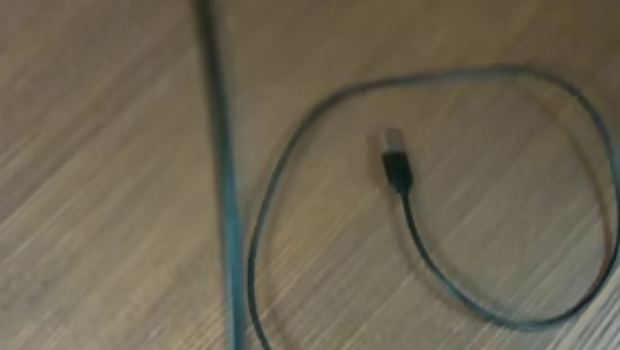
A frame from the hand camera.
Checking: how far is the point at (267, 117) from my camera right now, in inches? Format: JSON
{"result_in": 14.5}
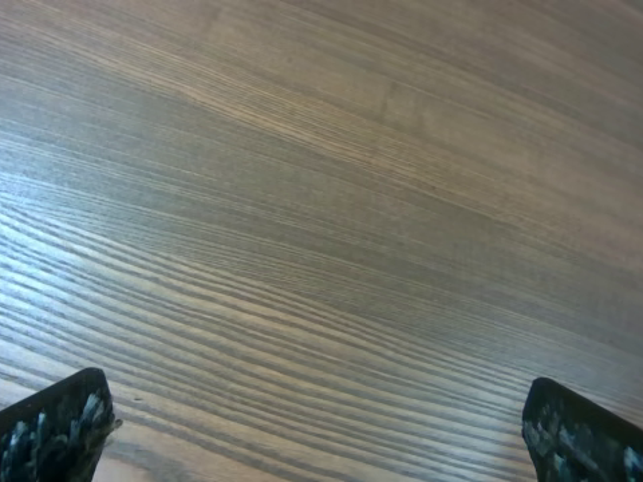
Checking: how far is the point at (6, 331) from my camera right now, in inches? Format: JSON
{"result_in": 9.9}
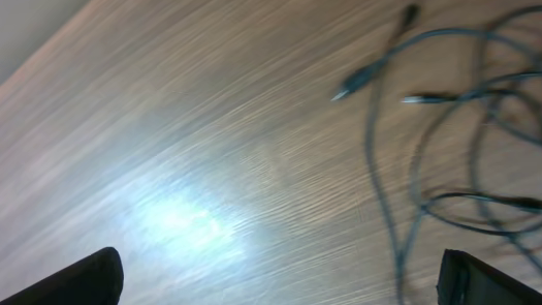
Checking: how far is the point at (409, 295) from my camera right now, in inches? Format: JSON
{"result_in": 11.7}
